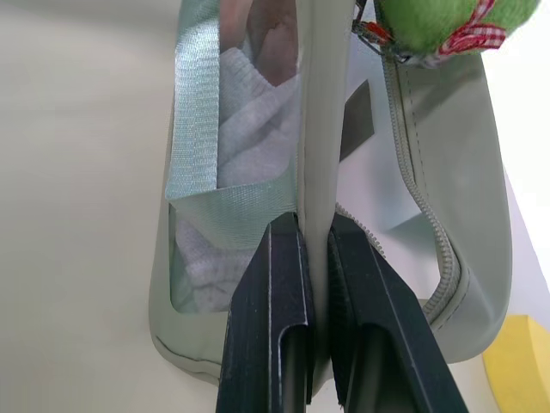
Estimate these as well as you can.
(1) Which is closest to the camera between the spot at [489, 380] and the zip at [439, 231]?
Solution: zip at [439, 231]
